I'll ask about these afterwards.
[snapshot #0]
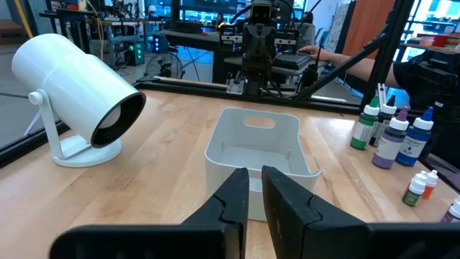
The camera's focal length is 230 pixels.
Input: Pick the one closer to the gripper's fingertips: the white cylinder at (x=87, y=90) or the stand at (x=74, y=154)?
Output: white cylinder
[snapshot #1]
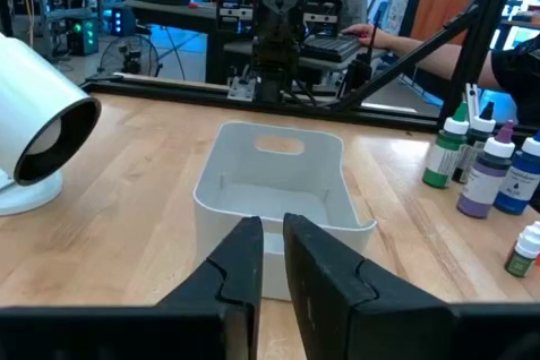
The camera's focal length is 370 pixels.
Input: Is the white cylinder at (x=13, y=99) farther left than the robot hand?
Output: Yep
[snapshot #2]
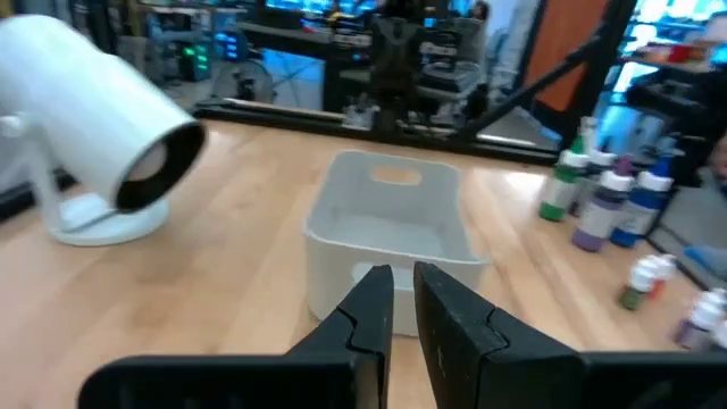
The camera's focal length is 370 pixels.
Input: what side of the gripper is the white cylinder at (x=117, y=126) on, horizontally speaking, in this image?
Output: left
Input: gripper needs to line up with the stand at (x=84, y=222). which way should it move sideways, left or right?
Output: left
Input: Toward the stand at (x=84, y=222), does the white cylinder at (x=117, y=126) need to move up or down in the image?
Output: down
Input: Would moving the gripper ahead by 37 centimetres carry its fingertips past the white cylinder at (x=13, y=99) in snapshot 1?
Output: Yep
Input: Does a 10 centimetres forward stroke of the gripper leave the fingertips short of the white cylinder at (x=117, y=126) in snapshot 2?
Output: Yep
